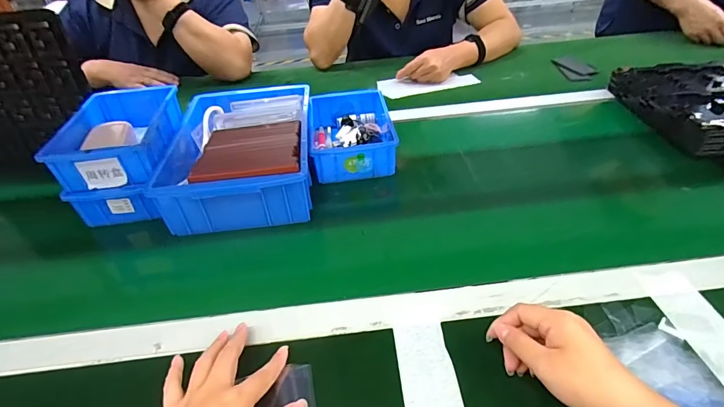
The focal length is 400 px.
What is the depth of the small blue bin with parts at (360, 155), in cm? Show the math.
Endpoints: (353, 91), (353, 180)
Actual size: about 15.3 cm
Apparent size = 180 - 91 = 89 px
Depth = focal length * actual size / apparent size = 400 * 15.3 / 89 = 68.8 cm
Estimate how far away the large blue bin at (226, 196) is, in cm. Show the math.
Endpoints: (148, 185), (311, 185)
Actual size: about 26.0 cm
Apparent size = 311 - 148 = 163 px
Depth = focal length * actual size / apparent size = 400 * 26.0 / 163 = 63.8 cm
